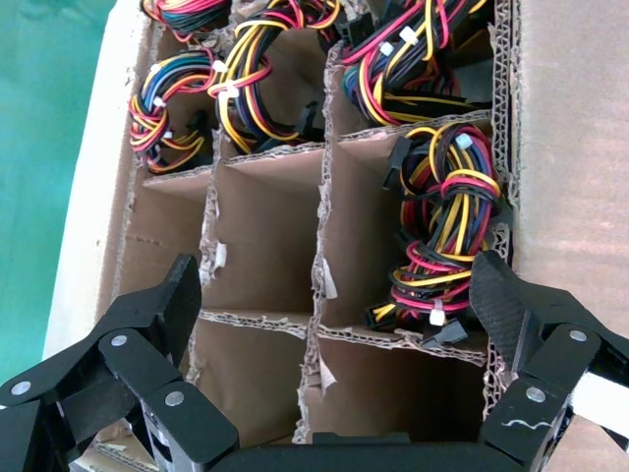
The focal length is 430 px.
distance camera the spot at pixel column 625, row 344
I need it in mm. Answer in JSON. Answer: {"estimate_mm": 104}
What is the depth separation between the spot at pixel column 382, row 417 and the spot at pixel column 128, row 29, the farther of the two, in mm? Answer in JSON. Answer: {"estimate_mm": 120}
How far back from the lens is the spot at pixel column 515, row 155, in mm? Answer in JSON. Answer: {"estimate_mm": 156}
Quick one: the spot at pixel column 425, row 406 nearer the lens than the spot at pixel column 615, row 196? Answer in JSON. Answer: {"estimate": false}
